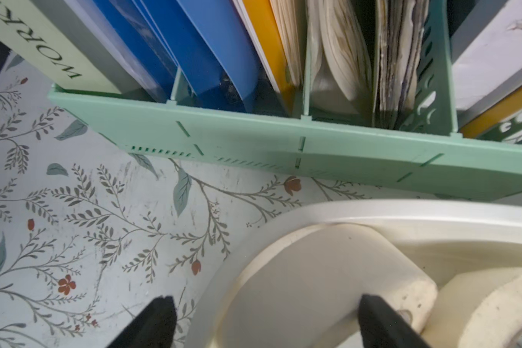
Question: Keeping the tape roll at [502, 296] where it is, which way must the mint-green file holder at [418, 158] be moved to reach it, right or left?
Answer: right

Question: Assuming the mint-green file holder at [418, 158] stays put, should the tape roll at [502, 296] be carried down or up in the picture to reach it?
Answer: up

